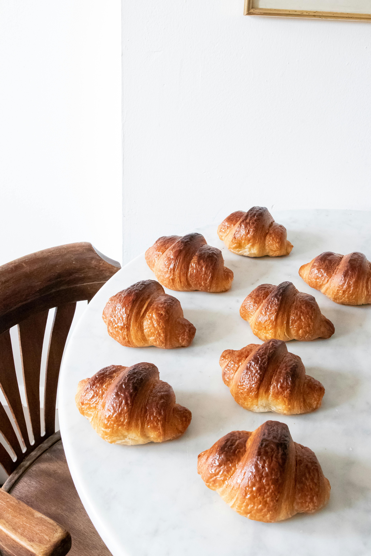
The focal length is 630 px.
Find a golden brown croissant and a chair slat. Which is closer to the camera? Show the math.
Golden brown croissant: at (264, 473), depth ≈ 60.7 cm
Chair slat: at (55, 362), depth ≈ 108.6 cm
Comparison: 60.7 < 108.6
Closer to the camera: golden brown croissant
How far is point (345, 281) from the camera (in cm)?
86.2
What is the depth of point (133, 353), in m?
0.80
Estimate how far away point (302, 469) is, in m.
0.62
